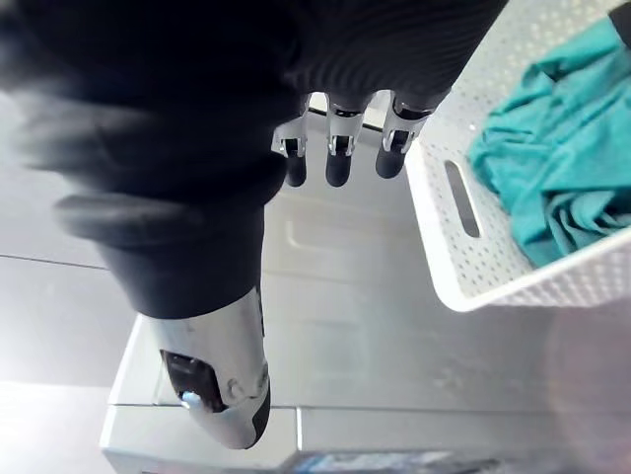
More than 20 inches between the camera and the surface at [460, 390]?
[A] No
[B] Yes
Answer: A
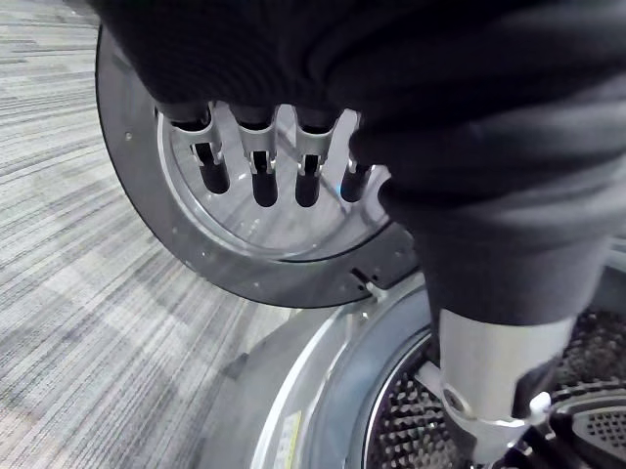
More than 20 inches between the camera and the surface at [269, 432]?
[A] No
[B] Yes
Answer: A
